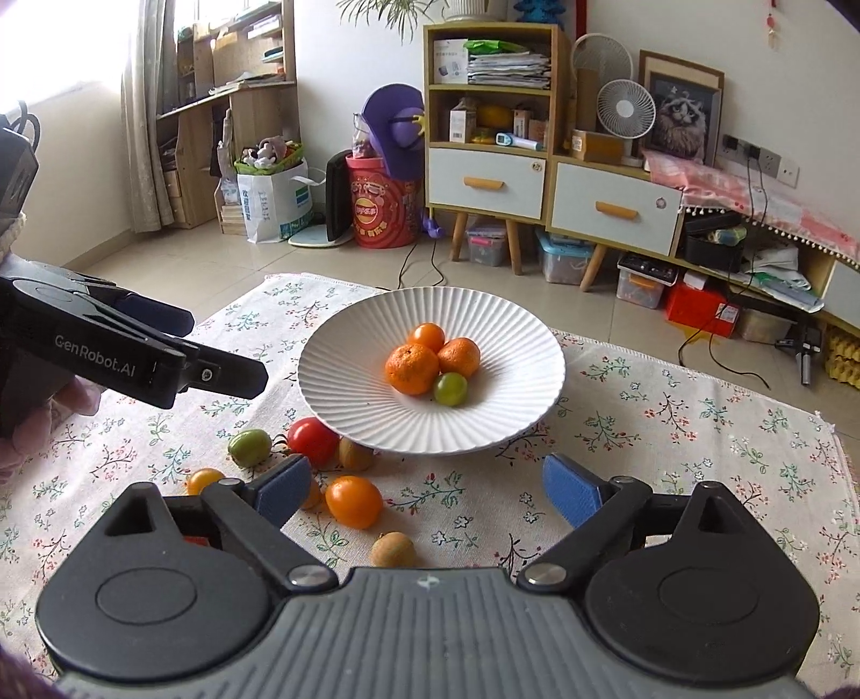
Question: Would a rightward swipe starting at the green tomato at (452, 386), as seen by the camera, head toward the green fruit at (249, 447)?
Answer: No.

Question: If you swept your gaze across the photo from one side edge to the other, which edge, right or left, should you start from to reach the green fruit at (249, 447) as early as possible?
Answer: Left.

